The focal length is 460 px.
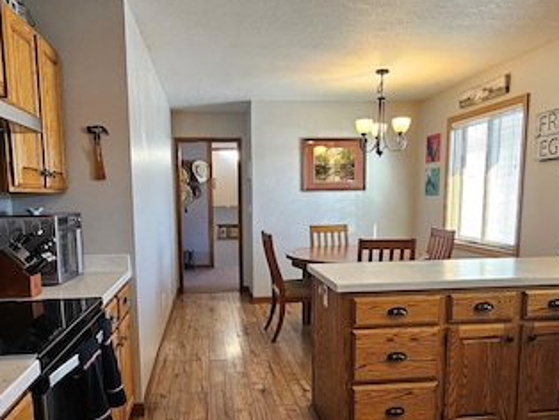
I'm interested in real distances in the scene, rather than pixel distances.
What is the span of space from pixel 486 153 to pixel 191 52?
2850 millimetres

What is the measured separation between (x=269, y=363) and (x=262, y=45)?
243 centimetres

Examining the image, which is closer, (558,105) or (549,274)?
(549,274)

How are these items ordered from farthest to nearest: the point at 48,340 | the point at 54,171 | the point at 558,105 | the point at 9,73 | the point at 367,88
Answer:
1. the point at 367,88
2. the point at 558,105
3. the point at 54,171
4. the point at 9,73
5. the point at 48,340

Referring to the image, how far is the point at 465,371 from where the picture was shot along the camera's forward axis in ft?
7.66

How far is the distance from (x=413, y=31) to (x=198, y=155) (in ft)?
17.3

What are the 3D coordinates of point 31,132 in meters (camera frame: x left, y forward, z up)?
(1.18, 2.12, 0.35)

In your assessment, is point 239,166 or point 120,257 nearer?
point 120,257

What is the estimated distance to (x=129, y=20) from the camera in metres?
2.76

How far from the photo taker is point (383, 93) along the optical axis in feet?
17.1

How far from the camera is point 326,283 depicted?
2402mm

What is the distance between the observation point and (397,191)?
5.80 metres

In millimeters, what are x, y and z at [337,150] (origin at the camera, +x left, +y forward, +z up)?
(-668, 5629, 681)

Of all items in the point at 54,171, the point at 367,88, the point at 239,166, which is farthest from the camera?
the point at 239,166

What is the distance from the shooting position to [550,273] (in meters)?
2.47

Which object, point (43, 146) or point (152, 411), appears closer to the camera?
point (43, 146)

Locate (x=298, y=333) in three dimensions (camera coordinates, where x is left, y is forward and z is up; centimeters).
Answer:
(-16, 428, -120)

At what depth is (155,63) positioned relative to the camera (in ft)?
12.8

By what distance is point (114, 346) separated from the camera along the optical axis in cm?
205

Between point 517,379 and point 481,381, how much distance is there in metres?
0.20

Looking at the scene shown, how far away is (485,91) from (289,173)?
7.20 ft

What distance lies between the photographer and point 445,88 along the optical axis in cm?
516

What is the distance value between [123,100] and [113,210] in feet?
2.05
